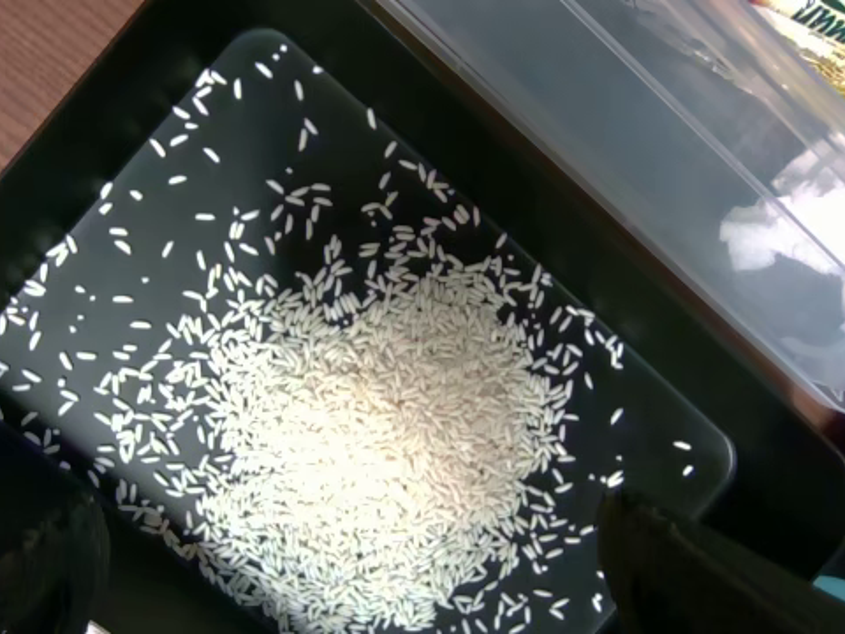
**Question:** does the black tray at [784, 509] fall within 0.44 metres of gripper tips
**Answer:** yes

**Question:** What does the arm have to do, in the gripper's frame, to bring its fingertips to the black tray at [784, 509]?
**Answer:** right: 0.153 metres, down: 0.075 metres, forward: 0.078 metres

